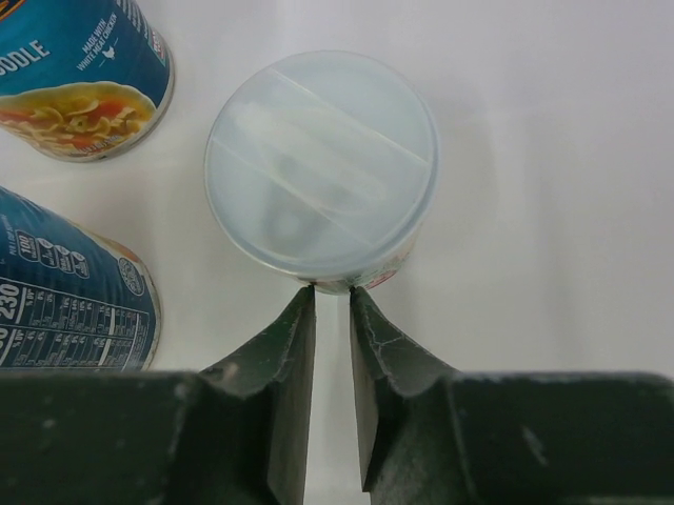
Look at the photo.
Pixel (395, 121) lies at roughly 12cm from the camera.
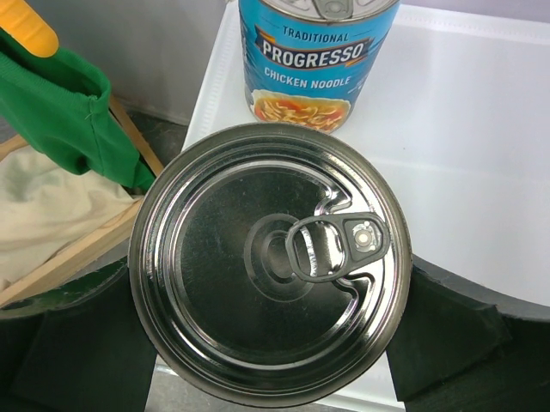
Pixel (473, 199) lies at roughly 23cm from the camera.
